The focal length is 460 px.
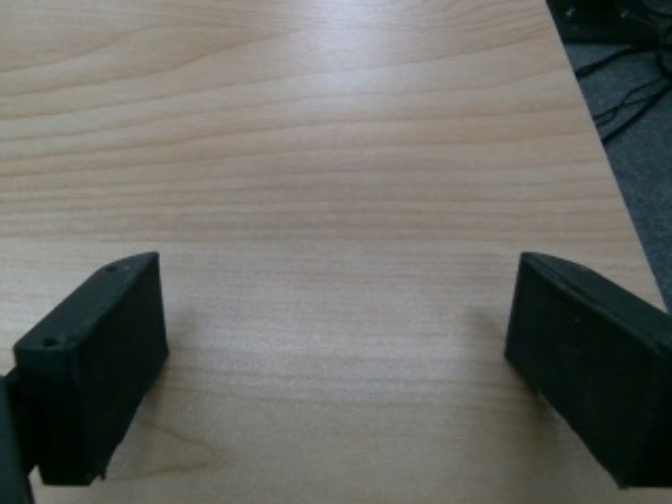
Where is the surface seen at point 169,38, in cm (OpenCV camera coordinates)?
(-5.6, -7.1, 14.8)

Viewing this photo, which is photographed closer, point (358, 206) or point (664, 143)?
point (358, 206)

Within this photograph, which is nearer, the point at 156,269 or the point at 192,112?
the point at 156,269

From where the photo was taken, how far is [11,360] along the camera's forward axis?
9.5cm

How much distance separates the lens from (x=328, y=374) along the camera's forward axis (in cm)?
9.9

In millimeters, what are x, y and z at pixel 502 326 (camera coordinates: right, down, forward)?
(38, 17, 107)

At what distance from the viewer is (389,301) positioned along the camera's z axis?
0.355 feet

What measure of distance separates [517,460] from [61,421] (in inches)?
3.27

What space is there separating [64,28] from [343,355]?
14.5 centimetres

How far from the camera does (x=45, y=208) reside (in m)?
0.114

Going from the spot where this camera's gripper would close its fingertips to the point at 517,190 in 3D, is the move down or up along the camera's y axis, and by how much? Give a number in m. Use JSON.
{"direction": "up", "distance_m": 0.023}

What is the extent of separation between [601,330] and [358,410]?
0.159 feet

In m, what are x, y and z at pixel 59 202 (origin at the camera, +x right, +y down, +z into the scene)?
(-0.073, -0.013, 0.115)

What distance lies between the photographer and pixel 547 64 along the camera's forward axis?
0.494 ft

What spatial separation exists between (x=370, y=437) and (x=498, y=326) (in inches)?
1.52

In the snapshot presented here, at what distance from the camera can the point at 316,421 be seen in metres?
0.094

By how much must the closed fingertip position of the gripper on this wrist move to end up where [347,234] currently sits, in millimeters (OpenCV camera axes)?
(3, -11, 3)

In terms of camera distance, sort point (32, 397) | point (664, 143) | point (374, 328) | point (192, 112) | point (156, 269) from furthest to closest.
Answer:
point (664, 143)
point (192, 112)
point (374, 328)
point (156, 269)
point (32, 397)

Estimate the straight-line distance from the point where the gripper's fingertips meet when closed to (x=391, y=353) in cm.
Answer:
2.3

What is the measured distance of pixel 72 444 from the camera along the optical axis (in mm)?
60

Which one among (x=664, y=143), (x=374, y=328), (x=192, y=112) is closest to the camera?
(x=374, y=328)

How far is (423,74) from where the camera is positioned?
5.73 inches

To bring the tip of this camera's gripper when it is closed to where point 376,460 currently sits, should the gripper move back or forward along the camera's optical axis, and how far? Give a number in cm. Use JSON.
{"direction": "back", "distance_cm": 2.1}

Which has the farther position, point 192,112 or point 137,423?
point 192,112

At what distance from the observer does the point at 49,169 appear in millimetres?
120

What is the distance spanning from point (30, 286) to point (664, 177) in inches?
44.69

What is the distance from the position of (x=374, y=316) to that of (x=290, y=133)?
0.194 feet
